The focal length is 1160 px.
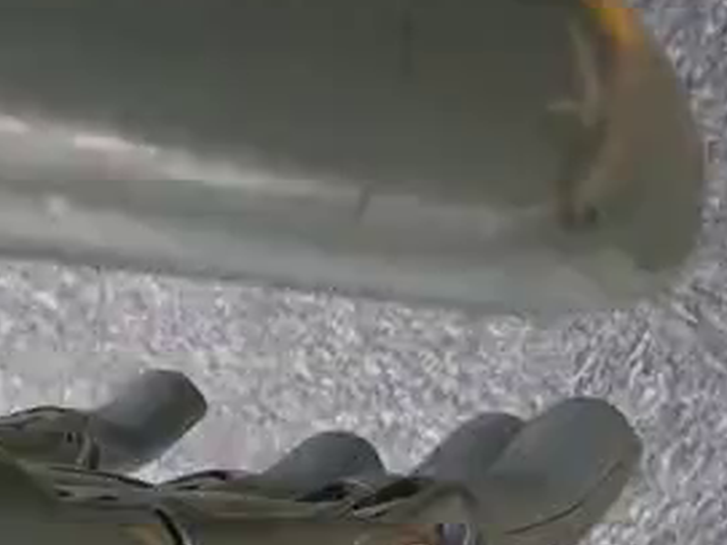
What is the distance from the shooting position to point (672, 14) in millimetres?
614

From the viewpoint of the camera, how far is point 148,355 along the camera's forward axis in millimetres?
899

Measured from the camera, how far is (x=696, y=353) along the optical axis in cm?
69.1

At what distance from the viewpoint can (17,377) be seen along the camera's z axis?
989 millimetres

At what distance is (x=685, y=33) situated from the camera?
615 mm

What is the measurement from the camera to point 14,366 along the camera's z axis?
0.984m

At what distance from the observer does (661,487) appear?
0.743 metres

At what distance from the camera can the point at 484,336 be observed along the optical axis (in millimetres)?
756

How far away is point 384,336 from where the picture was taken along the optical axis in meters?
0.793
